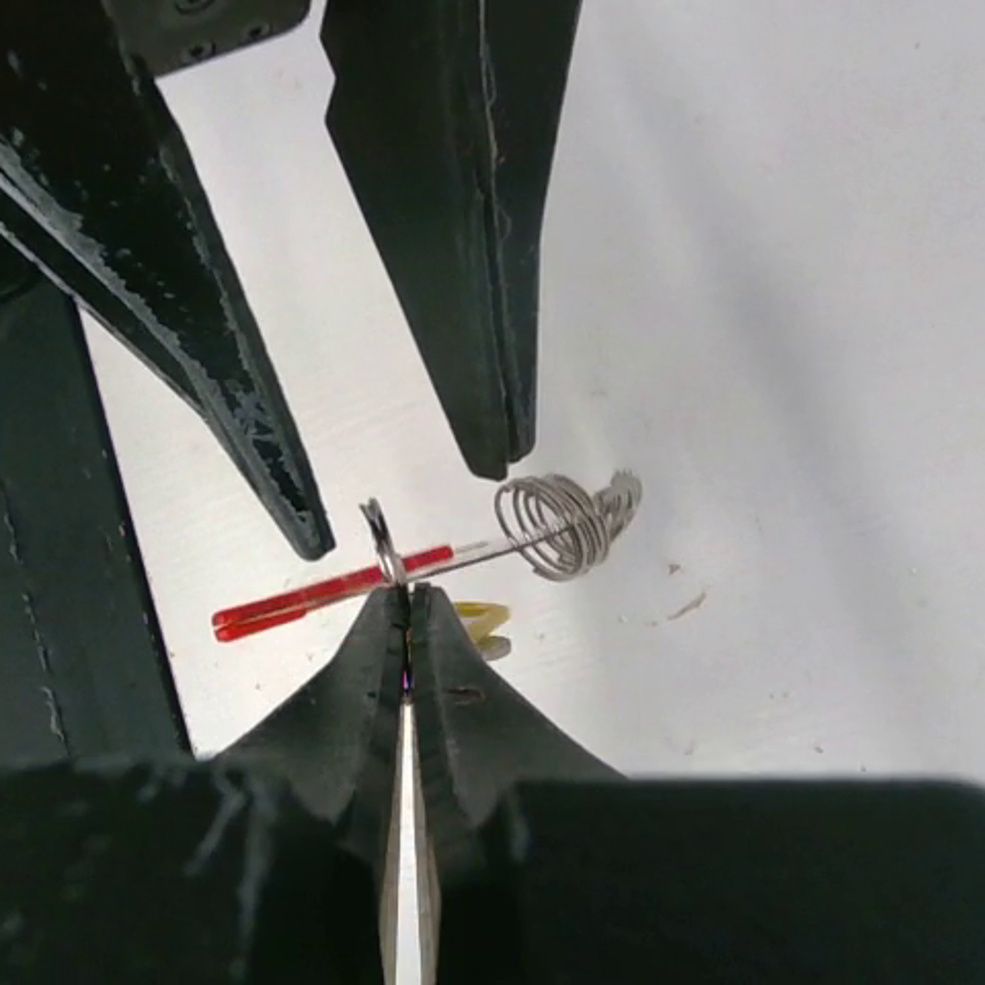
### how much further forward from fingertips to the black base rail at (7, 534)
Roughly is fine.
19 centimetres

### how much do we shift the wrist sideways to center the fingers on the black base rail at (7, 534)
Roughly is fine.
21 centimetres to the left

